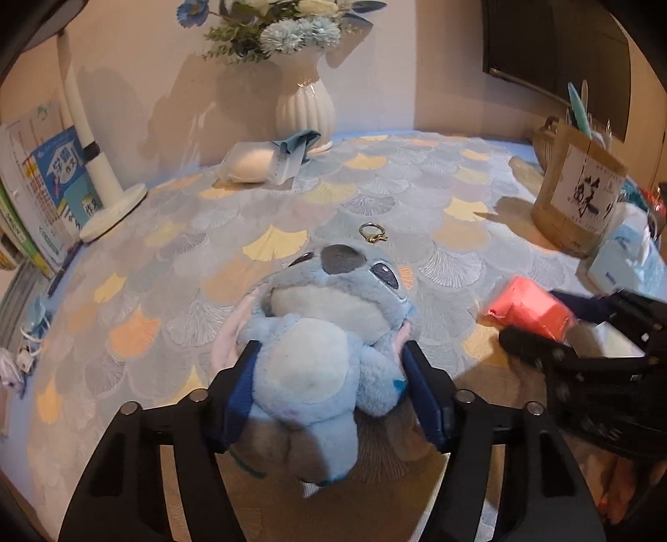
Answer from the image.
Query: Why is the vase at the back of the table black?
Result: The vase at the back of the table is white, not black.
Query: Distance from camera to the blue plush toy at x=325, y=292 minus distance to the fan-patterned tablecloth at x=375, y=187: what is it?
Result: -152 millimeters.
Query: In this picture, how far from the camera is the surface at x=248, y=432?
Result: 81 millimeters.
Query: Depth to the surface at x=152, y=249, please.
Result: 226 millimeters.
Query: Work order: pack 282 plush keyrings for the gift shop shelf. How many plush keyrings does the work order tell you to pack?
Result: The work order says to pack 282 plush keyrings.
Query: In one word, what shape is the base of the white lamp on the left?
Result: Round
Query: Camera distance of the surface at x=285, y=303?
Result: 114 millimeters.
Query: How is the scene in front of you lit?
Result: Warm indoor light with visible shadows
